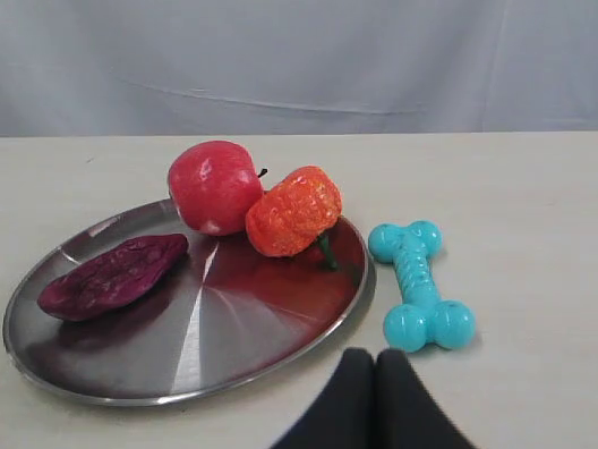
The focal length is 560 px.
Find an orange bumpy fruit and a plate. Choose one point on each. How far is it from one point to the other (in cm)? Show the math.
Orange bumpy fruit: pixel (293, 211), depth ≈ 43.7 cm
Plate: pixel (181, 356), depth ≈ 37.9 cm
Difference in the image plane ≈ 12.3 cm
Depth difference = 43.7 - 37.9 = 5.8 cm
Total distance = √(difference in the image plane² + depth difference²) = √(12.3² + 5.8²) = 13.6 cm
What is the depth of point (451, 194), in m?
0.55
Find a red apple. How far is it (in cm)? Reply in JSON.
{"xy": [213, 187], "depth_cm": 46.1}
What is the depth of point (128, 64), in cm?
100.0
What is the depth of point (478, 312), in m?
0.40
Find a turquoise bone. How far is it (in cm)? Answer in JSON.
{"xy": [419, 287], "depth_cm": 38.8}
